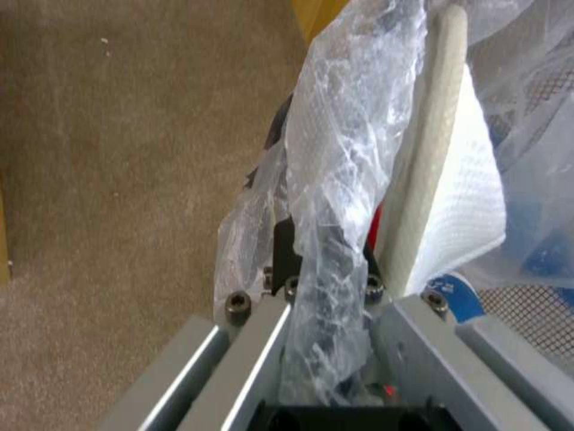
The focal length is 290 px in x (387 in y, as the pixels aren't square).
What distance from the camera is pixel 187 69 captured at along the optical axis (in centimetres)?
62.6

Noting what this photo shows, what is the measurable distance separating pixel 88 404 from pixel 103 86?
0.413 meters

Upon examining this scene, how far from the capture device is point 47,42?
525 mm

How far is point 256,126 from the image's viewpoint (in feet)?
2.140

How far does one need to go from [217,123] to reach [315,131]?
55.0 centimetres

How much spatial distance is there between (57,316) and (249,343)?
469mm

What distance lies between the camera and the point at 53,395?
15.52 inches

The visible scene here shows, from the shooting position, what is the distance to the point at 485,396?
6.1 cm

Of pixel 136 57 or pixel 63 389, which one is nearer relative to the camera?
pixel 63 389

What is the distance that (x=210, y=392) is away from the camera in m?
0.066

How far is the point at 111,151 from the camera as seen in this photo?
51.2cm

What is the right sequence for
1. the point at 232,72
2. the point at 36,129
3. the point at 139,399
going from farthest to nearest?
the point at 232,72 → the point at 36,129 → the point at 139,399

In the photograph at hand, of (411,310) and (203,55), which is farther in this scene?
(203,55)

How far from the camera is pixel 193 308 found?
1.586 feet

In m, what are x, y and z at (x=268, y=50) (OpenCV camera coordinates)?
(-0.041, -0.303, 0.699)

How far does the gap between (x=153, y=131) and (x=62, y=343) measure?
0.304 meters

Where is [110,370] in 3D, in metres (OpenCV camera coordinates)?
(-0.257, 0.169, 0.424)

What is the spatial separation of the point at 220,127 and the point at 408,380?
590mm

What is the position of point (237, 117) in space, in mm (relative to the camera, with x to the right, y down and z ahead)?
(-106, -166, 639)

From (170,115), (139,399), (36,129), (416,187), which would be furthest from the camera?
(170,115)

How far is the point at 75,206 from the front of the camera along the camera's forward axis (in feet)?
1.514

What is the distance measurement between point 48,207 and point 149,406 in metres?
0.512
